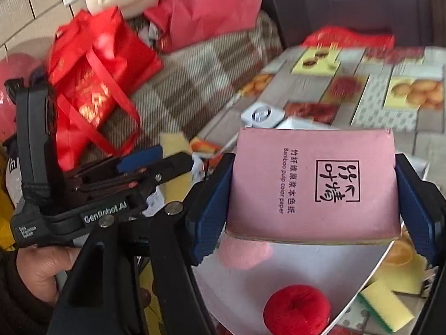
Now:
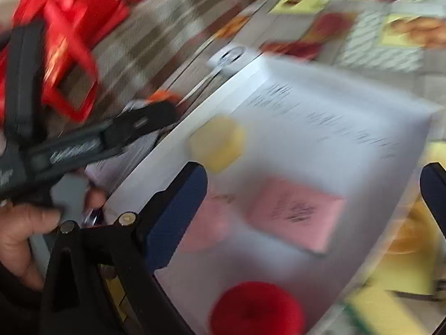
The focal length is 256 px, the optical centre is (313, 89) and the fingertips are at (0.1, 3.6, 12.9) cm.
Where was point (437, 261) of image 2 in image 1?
[423, 270]
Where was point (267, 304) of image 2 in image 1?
[305, 299]
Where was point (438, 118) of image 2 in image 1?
[427, 169]
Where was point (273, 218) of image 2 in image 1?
[305, 239]
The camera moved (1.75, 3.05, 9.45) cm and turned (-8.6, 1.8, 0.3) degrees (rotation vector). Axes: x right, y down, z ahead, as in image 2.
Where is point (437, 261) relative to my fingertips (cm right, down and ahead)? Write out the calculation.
In image 1: (423, 270)
Lens distortion: too large to triangulate
Depth by eye ≈ 15.7 cm
Right of the camera ≈ 10.3 cm
Down from the camera ≈ 14.1 cm
From the fingertips = (right, down, depth) - fingertips = (10.3, 14.1, 15.7) - (0.1, 3.6, 12.9) = (10.2, 10.5, 2.8) cm
Would closing now pinch that exact spot? no
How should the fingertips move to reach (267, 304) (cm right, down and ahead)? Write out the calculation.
In image 1: (305, 299)
Lens distortion: too large to triangulate
Depth by eye ≈ 12.2 cm
Right of the camera ≈ -3.0 cm
Down from the camera ≈ 14.1 cm
From the fingertips = (right, down, depth) - fingertips = (-3.0, 14.1, 12.2) - (0.1, 3.6, 12.9) = (-3.1, 10.5, -0.7) cm
Would closing now pinch that exact spot? no
